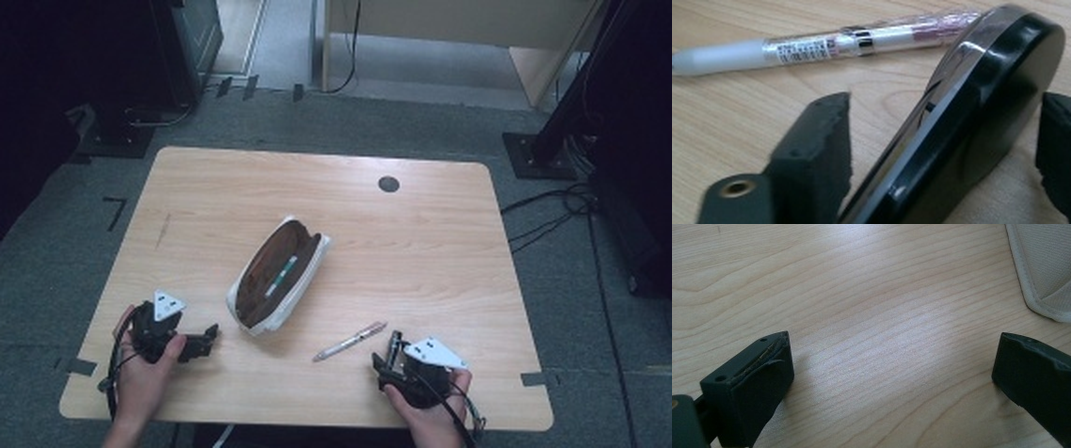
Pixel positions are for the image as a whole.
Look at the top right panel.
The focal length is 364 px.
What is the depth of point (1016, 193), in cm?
10.9
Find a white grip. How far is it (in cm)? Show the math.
Position in the image: (722, 59)
Edges: (675, 63), (761, 52)
Size in pixels = √((761 − 675)² + (63 − 52)²) = 87 px
True size ≈ 3.6 cm
Distance = focal length × true size ÷ size in pixels = 364 × 3.6 ÷ 87 = 15.1 cm
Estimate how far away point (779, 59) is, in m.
0.14
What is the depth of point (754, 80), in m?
0.15
